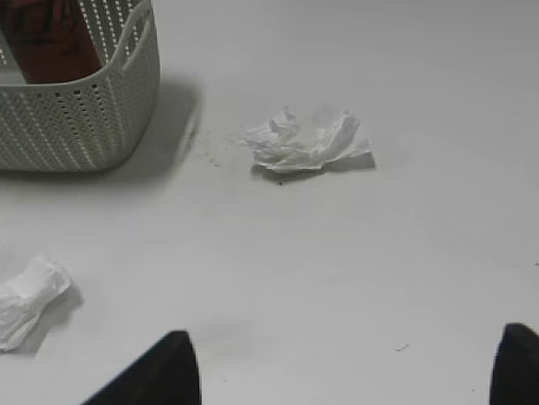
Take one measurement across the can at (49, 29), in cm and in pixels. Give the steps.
Real size ≈ 5.0 cm
Endpoints: (10, 46), (81, 17)
Size in the image = √((81 − 10)² + (46 − 17)²) = 77 px
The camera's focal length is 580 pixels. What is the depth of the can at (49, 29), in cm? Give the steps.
Distance = focal length × real size / size in the image = 580 × 5.0 / 77 = 37.7 cm
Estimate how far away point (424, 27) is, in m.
0.58
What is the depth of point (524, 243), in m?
0.42
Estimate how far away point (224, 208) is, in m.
0.43
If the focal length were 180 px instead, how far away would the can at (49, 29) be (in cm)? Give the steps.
Distance = focal length × real size / size in the image = 180 × 5.0 / 77 = 11.7 cm
